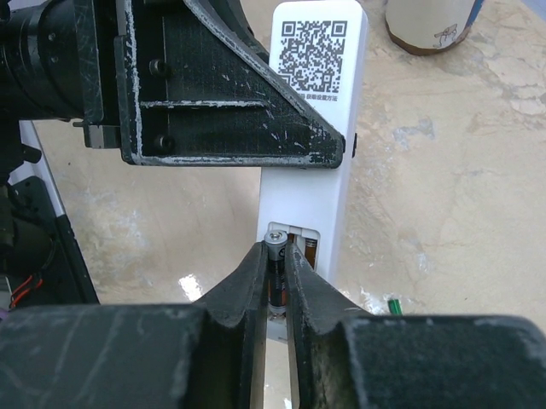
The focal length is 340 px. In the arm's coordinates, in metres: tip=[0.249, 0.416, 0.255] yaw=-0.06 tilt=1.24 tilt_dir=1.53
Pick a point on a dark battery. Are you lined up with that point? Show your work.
Dark battery: at (275, 239)
Going straight down, the gripper lands at: (276, 249)
Gap right in the image ≈ 0.001 m
Gap up in the image ≈ 0.001 m
Image right, in the arm's axes = (cos(yaw), sin(yaw)) = (cos(-0.06), sin(-0.06)) = (0.998, -0.060)
Image up, in the arm's axes = (-sin(yaw), cos(yaw)) = (0.060, 0.998)
Move = gap right · image right + gap up · image up = 0.001 · (0.998, -0.060) + 0.001 · (0.060, 0.998) = (0.001, 0.001) m
Target = tip + move = (0.249, 0.416) + (0.001, 0.001) = (0.250, 0.417) m
Distance to move = √(0.001² + 0.001²) = 0.001 m
Lined up (within 0.02 m)? 0.001 < 0.02, so yes
